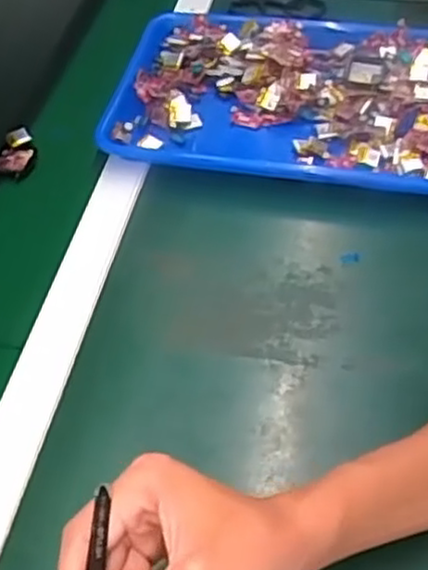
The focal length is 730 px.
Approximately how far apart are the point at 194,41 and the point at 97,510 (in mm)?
563

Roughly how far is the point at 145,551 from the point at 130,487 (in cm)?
4.2

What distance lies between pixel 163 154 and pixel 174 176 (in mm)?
24

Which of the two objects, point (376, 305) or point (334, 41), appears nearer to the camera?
point (376, 305)

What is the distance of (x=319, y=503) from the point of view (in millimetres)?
373

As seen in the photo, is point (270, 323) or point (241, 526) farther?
point (270, 323)

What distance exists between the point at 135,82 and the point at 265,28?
0.163 metres

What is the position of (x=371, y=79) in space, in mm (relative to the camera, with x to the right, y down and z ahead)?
(156, -206, 735)

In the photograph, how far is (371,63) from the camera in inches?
29.35

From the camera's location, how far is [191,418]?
50.3 cm

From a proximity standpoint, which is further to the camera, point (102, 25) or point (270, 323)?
point (102, 25)

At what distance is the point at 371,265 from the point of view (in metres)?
0.590

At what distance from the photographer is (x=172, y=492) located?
0.352m

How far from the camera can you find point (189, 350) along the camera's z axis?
0.543 metres

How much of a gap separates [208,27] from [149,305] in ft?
1.204

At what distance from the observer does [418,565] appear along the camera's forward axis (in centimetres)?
42.5

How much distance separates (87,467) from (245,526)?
0.162 m

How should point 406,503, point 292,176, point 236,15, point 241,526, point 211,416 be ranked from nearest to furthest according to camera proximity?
point 241,526, point 406,503, point 211,416, point 292,176, point 236,15

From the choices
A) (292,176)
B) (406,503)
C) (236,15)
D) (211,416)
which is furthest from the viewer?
(236,15)

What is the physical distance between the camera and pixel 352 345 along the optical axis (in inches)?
21.07

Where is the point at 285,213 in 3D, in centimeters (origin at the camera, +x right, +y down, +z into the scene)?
(6.4, -6.4, 65.8)

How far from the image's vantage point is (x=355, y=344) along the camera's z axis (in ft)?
1.758

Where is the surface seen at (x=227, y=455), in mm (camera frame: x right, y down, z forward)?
(9, 114, 486)
